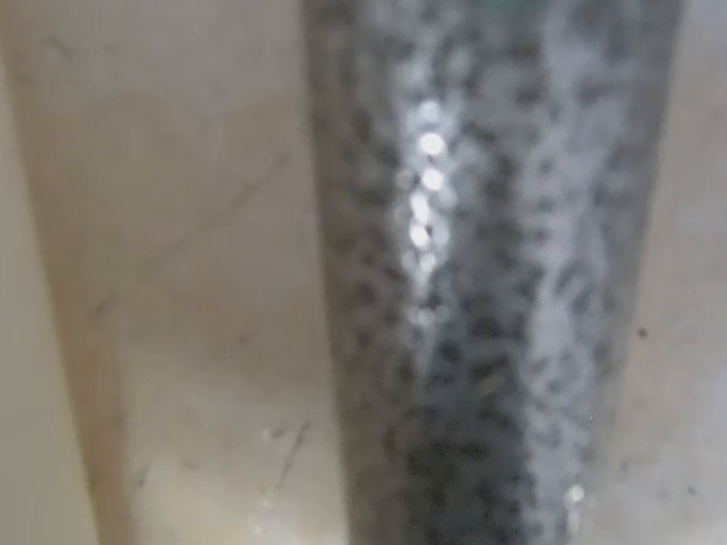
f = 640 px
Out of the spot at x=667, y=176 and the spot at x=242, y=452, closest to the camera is the spot at x=667, y=176.
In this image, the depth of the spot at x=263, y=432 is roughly 86 mm.
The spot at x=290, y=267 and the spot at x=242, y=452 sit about 27 mm from each other.
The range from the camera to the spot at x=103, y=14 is 68 mm.
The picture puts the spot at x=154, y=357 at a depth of 83 mm.
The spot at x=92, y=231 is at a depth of 78 mm.
